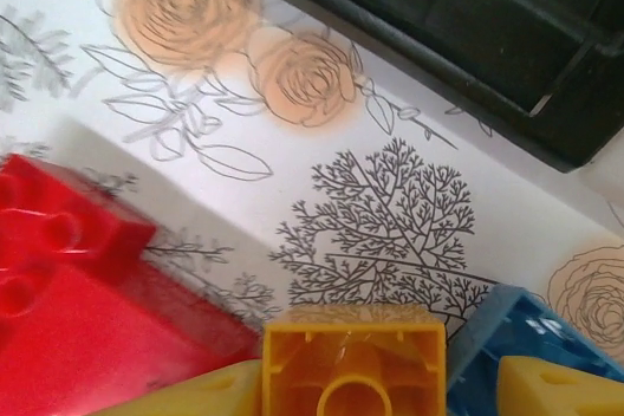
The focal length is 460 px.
> If the blue lego seen at (500, 316) were moved to the right, would it end up farther from the gripper?
(A) No
(B) Yes
(B)
> The blue lego seen at (500, 316) is the target. Which way does the orange-yellow lego seen at (352, 372) have to move in the image to reach it, right or left?
(A) right
(B) left
(A)
> If the goal is to widen the gap to the orange-yellow lego seen at (352, 372), should the gripper travel up or down in the image?
(A) down
(B) up
(A)
